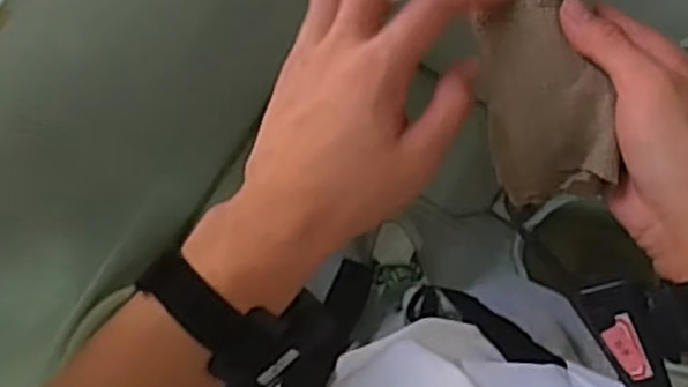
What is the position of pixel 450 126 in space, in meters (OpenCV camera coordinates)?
(0.052, -0.033, 0.389)

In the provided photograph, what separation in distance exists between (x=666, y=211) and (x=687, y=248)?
20mm

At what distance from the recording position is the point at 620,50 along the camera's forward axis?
383mm

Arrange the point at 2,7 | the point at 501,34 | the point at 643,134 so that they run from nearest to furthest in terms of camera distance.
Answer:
the point at 643,134 → the point at 501,34 → the point at 2,7

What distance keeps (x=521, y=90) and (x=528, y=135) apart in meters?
0.025

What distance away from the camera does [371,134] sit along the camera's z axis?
37.8cm

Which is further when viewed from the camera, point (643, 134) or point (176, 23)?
point (176, 23)

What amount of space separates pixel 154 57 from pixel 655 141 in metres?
0.609

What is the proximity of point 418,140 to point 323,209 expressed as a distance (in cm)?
5.5

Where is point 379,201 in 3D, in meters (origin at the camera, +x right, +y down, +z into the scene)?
(0.017, 0.004, 0.387)

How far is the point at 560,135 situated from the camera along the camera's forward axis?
1.374ft

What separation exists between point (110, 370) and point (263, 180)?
10.5 centimetres

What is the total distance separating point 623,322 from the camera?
0.402 metres

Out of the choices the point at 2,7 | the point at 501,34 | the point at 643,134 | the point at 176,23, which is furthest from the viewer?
the point at 176,23

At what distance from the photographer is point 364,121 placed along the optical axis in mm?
377

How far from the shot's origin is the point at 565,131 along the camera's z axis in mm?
417

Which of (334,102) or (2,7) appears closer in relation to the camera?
(334,102)

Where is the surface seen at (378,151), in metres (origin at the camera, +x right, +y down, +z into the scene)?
(0.016, -0.020, 0.379)

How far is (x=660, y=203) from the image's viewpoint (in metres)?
0.386

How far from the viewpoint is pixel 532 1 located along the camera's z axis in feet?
1.339

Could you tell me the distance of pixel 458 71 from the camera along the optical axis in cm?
39.8

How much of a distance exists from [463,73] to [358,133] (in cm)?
6.4

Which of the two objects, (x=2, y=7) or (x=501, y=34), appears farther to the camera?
(x=2, y=7)
